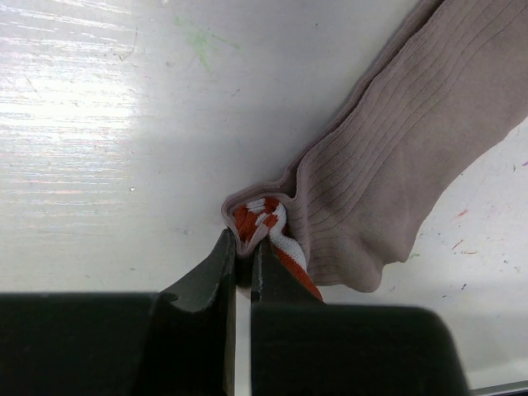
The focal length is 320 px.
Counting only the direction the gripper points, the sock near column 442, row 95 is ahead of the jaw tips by 4.8 cm.
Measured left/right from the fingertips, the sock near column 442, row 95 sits 8.6 cm right.
